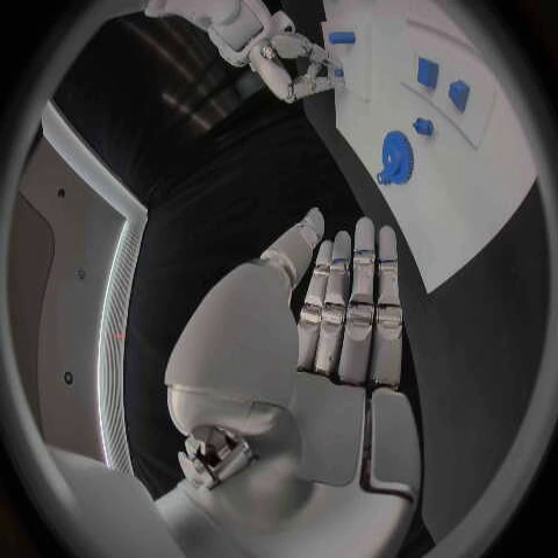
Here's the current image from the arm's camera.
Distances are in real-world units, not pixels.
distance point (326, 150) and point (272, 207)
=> ~484 millimetres
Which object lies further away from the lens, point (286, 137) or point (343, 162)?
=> point (286, 137)
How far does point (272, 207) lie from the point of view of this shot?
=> ~908 millimetres
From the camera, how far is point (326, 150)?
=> ~894 millimetres
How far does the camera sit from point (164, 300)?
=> ~962 millimetres
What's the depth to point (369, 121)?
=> ~188 millimetres
